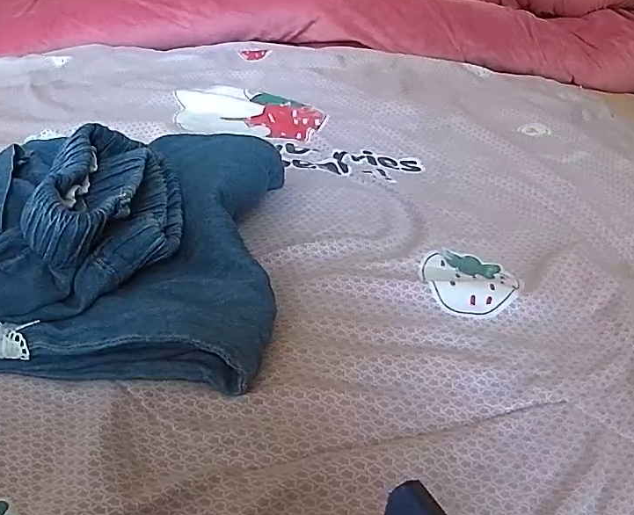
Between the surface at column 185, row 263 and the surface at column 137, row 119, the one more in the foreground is the surface at column 185, row 263.
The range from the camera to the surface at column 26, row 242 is 22.8 cm.
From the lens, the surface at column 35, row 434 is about 18.6 cm away.
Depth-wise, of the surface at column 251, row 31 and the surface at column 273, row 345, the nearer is the surface at column 273, row 345.
